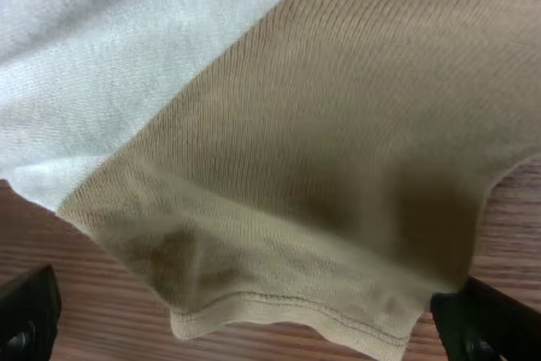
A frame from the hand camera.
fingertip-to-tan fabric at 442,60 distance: 6.5 cm
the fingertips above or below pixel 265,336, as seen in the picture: above
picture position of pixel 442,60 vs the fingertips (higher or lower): higher
